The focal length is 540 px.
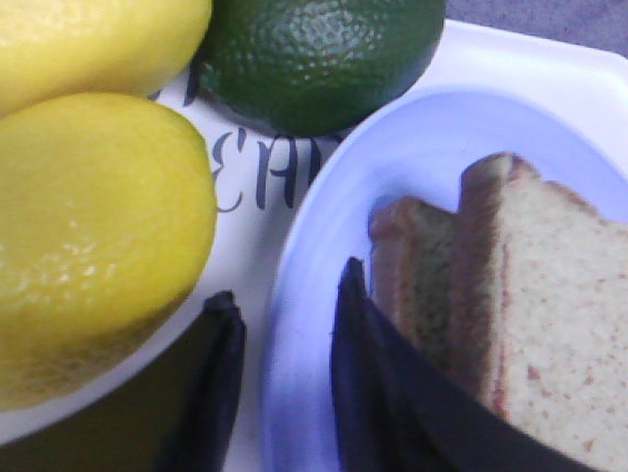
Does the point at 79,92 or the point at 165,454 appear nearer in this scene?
the point at 165,454

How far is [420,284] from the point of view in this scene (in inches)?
6.70

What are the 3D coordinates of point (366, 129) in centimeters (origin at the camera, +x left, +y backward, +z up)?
(-1.7, -18.0, 3.5)

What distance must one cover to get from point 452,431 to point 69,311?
0.08m

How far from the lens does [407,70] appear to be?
17.6 centimetres

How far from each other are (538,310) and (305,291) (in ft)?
0.23

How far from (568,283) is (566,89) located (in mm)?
195

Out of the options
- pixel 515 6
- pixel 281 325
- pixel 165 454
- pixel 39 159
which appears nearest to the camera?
pixel 165 454

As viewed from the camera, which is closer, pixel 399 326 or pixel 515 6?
pixel 399 326

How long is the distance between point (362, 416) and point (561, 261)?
0.298 ft

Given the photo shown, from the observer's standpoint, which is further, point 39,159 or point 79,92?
point 79,92

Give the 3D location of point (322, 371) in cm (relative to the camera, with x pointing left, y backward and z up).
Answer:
(-0.3, -17.9, -4.4)

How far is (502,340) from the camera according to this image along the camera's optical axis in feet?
0.47

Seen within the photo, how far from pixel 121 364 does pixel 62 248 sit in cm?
5.7

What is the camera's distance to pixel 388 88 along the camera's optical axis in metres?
0.18

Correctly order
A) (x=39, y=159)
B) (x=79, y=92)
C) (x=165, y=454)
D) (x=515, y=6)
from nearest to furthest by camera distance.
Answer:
1. (x=165, y=454)
2. (x=39, y=159)
3. (x=79, y=92)
4. (x=515, y=6)

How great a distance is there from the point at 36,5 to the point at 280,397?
4.71 inches

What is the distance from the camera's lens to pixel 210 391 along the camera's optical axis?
3.68 inches

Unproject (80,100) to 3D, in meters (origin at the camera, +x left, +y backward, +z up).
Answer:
(0.052, -0.120, 0.030)

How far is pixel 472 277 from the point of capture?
150 mm

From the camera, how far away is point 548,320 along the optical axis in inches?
6.08

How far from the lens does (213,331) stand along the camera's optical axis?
10.3 centimetres

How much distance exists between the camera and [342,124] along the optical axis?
0.18 meters
